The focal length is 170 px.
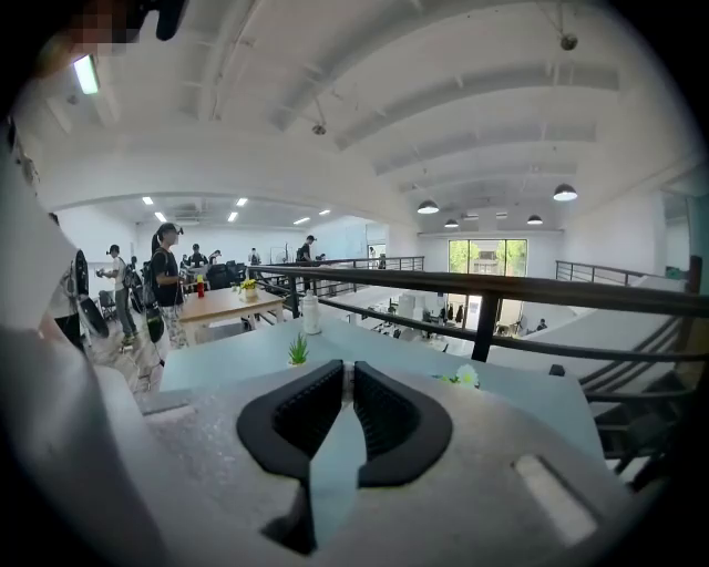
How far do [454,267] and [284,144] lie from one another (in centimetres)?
631.6

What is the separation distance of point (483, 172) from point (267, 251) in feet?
22.49

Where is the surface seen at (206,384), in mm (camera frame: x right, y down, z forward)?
(-416, 305, 350)

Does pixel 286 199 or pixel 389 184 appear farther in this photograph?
pixel 389 184

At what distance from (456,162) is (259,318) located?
5450 mm

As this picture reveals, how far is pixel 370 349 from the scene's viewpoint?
586mm

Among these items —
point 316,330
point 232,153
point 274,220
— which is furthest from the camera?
point 274,220

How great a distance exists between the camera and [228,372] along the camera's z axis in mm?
423

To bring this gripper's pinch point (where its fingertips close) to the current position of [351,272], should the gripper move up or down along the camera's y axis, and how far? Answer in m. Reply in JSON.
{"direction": "up", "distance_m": 0.091}

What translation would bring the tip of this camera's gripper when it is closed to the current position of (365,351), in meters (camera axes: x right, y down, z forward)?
(0.060, 0.205, 0.468)

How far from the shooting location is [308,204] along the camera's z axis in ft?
10.27

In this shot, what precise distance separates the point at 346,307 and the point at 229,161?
298.2 cm

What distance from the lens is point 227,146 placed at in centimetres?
191.9

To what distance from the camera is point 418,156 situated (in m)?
3.37

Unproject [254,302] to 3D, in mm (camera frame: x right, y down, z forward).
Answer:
(-784, 189, 1261)

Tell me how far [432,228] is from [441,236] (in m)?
0.54

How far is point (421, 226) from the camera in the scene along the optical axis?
6.06 m

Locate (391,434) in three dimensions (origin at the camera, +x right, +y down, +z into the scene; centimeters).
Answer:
(1.9, 7.2, 6.1)

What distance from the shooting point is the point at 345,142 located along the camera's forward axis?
3125 millimetres

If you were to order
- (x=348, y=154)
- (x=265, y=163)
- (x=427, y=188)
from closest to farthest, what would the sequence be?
(x=265, y=163) < (x=348, y=154) < (x=427, y=188)

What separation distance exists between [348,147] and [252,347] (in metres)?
4.34

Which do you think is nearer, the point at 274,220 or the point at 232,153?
the point at 232,153

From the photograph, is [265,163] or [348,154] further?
[348,154]

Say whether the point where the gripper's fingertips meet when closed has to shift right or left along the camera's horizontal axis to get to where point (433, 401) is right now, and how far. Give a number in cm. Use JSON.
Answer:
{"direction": "right", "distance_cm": 4.0}

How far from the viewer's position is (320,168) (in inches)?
125.20

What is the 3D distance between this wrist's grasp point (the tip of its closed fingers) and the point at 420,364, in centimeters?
48.1

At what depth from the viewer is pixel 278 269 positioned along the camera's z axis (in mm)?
1621
